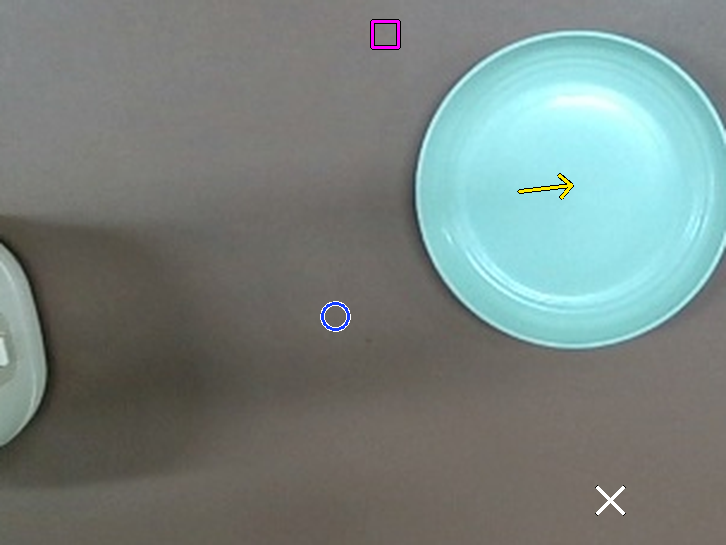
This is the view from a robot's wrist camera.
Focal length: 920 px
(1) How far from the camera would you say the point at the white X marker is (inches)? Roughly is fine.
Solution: 25
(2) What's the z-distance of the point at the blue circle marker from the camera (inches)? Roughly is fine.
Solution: 25
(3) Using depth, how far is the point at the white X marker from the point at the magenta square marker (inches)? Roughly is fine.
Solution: 14
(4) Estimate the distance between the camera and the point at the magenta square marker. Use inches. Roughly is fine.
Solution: 23
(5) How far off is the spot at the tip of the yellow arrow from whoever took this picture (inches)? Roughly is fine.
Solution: 22
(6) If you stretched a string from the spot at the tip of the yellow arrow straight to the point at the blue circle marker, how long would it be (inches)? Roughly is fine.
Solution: 7
